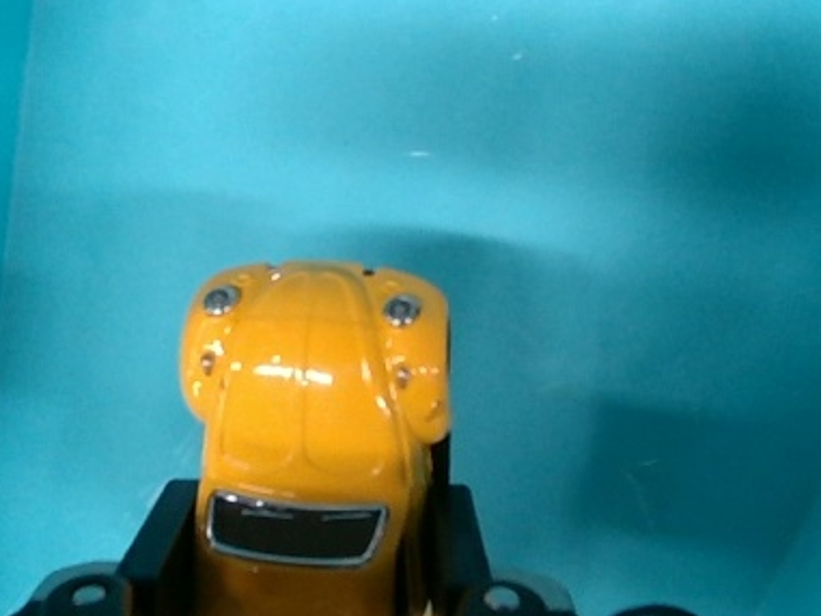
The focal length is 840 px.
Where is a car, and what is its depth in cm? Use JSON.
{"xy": [311, 358], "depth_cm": 14.0}
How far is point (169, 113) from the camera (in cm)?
20.5
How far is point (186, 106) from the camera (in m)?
0.204
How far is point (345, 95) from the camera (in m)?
0.197
